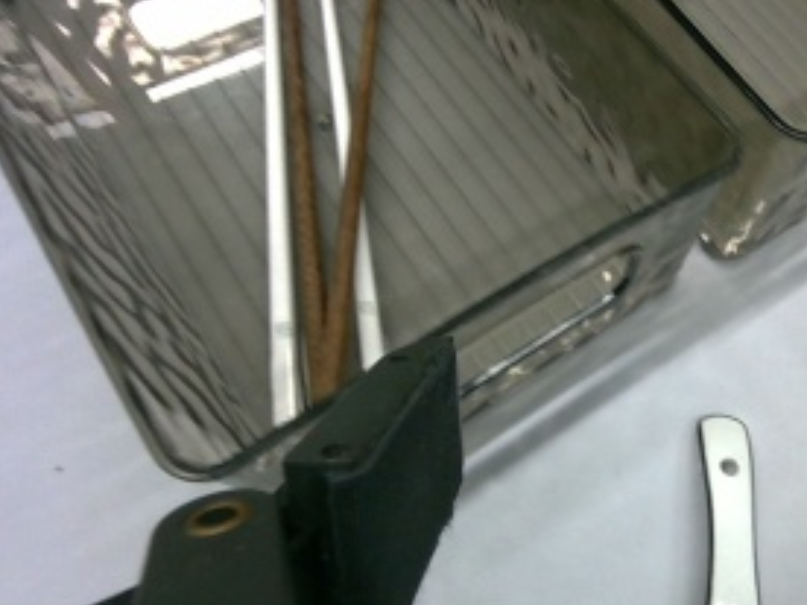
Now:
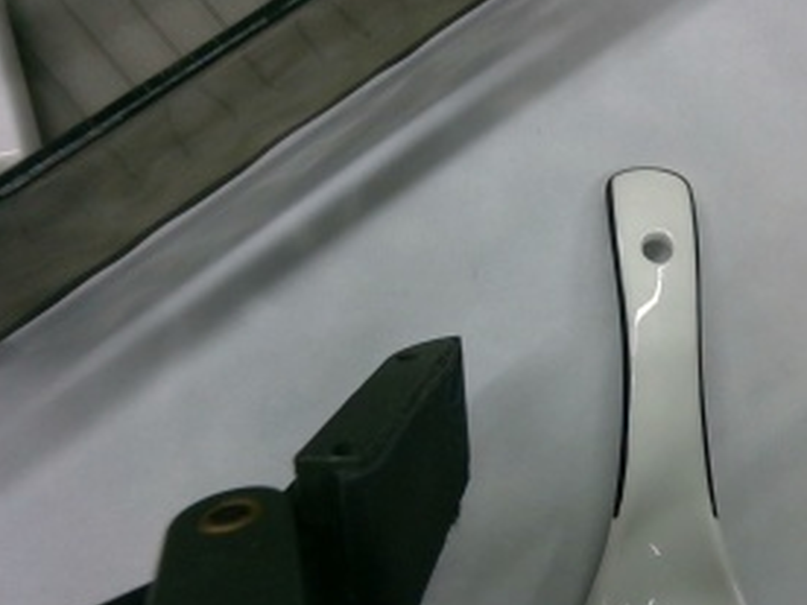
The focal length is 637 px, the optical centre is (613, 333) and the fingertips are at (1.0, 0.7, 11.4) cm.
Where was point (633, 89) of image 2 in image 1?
[711, 366]
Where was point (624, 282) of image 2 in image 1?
[709, 485]
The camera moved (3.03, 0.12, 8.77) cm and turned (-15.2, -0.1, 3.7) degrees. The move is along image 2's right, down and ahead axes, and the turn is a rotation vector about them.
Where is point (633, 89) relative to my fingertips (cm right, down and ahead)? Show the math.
In image 1: (711, 366)
Lens distortion: small
With the camera's turn undone = (711, 366) rotated by (15.2, 0.1, -3.7) degrees = (711, 188)
Disparity in y = 188 - 89 = 99 px
Pixels from centre = 188 - 333 = -145 px
Depth = (focal length * move down - pixels from centre * move ahead) / disparity = (637 * 0.12 - (-145) * 8.77) / 99 = (76.44 - (-1271.65)) / 99 = 1348.09 / 99 = 13.6 cm
Right of the camera = (x - centre x) * depth / focal length = (633 - 613) * 13.6 / 637 = 0.4 cm
Down from the camera = (y - centre y) * depth / focal length = (89 - 333) * 13.6 / 637 = -5.2 cm
From the fingertips = (right, down, depth) - fingertips = (0.4, -5.2, 13.6) - (1.0, 0.7, 11.4) = (-0.6, -5.9, 2.2) cm
Between the fingers? no
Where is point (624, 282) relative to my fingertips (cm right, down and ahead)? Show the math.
In image 1: (709, 485)
Lens distortion: small
With the camera's turn undone = (709, 485) rotated by (15.2, 0.1, -3.7) degrees = (712, 307)
Disparity in x = 712 - 624 = 88 px
Pixels from centre = 712 - 613 = 99 px
Depth = (focal length * move right - pixels from centre * move ahead) / disparity = (637 * 3.03 - 99 * 8.77) / 88 = (1930.11 - 868.23) / 88 = 1061.88 / 88 = 12.1 cm
Right of the camera = (x - centre x) * depth / focal length = (624 - 613) * 12.1 / 637 = 0.2 cm
Down from the camera = (y - centre y) * depth / focal length = (282 - 333) * 12.1 / 637 = -1.0 cm
From the fingertips = (right, down, depth) - fingertips = (0.2, -1.0, 12.1) - (1.0, 0.7, 11.4) = (-0.8, -1.7, 0.7) cm
Between the fingers? maybe
